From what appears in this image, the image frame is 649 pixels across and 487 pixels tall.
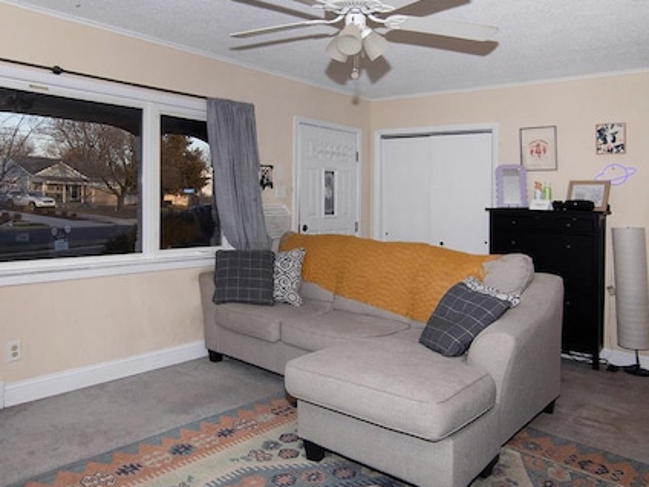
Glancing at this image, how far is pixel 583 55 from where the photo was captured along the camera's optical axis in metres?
4.31

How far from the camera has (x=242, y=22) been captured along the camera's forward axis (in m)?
3.63

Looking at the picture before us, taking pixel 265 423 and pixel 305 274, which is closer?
pixel 265 423

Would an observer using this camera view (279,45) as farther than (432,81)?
No

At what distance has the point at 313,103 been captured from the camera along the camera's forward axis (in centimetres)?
542

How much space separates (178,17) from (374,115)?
3011 mm

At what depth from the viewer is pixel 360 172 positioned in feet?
19.8

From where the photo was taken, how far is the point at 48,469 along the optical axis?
2538mm

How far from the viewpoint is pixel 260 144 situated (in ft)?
16.1

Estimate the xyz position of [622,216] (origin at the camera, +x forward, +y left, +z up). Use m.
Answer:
(4.72, -2.46, 0.22)

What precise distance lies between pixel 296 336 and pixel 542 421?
1.57 m

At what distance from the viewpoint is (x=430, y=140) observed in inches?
229

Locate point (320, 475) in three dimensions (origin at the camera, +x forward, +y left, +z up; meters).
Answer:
(2.55, 0.02, -1.09)

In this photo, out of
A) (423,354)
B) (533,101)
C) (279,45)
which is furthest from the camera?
(533,101)

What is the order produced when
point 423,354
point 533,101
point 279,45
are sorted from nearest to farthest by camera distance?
point 423,354, point 279,45, point 533,101

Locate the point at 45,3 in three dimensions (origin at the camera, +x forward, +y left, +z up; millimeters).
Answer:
(3342, 1689, 1443)

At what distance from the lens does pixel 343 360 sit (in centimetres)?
259

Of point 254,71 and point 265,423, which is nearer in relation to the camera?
point 265,423

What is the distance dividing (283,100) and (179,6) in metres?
1.82

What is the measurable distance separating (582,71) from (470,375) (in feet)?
11.1

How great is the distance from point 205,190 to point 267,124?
857mm

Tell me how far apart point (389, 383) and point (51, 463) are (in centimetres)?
170

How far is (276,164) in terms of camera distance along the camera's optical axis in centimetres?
505
